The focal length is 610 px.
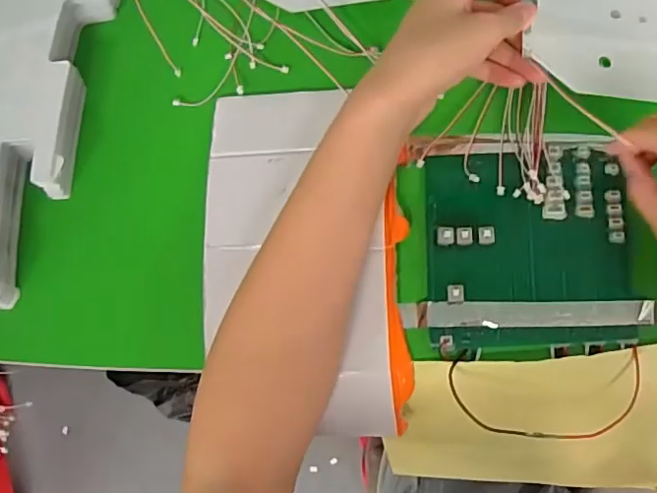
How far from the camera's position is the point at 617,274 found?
317mm

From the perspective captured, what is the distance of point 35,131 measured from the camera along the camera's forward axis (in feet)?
1.163

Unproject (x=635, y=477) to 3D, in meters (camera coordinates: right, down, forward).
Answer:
(0.193, 0.158, 0.343)

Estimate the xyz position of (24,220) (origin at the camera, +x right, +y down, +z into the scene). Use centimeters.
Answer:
(-22.1, -1.7, 39.3)

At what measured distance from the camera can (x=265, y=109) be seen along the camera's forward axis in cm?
36.8

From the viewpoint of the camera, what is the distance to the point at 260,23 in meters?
0.388

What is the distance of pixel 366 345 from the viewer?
1.101 feet

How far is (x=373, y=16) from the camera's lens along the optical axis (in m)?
0.374

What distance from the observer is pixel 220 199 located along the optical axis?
36.4 cm

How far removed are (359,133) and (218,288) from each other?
5.45 inches

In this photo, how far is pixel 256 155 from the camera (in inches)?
14.30

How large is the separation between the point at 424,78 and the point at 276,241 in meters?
0.107

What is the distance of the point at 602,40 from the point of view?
32.7cm

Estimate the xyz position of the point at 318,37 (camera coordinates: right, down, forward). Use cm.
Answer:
(-1.2, -13.0, 37.2)
